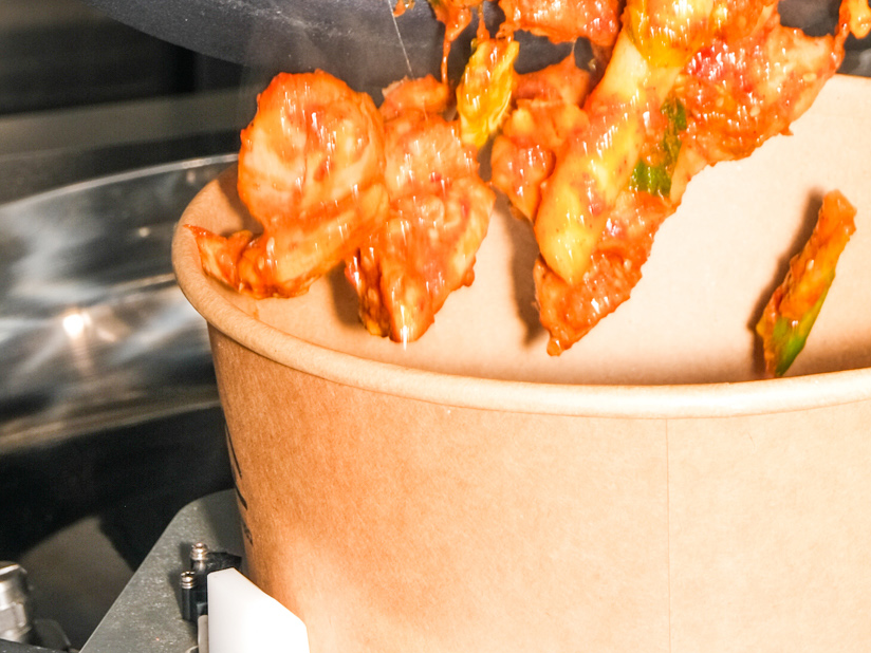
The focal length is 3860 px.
The estimated depth of the green chili pepper slice at pixel x=804, y=285 from the camera is 31.4 inches.
The direct distance between the paper bowl rim at pixel x=720, y=391 and the spot at pixel x=517, y=528 works out to 1.9 inches.
From the lens, the paper bowl rim at pixel x=720, y=391 is about 26.0 inches away.
Between the spot at pixel x=786, y=210 and the kraft paper bowl at pixel x=699, y=462, the more distant from the lens is the spot at pixel x=786, y=210.
Comparing the spot at pixel x=782, y=575 with the spot at pixel x=25, y=411, the object at greater depth is the spot at pixel x=25, y=411.
The scene depth at the spot at pixel x=517, y=528 is 26.6 inches.
The kraft paper bowl at pixel x=699, y=462 and the spot at pixel x=25, y=411 are 10.5 inches apart.
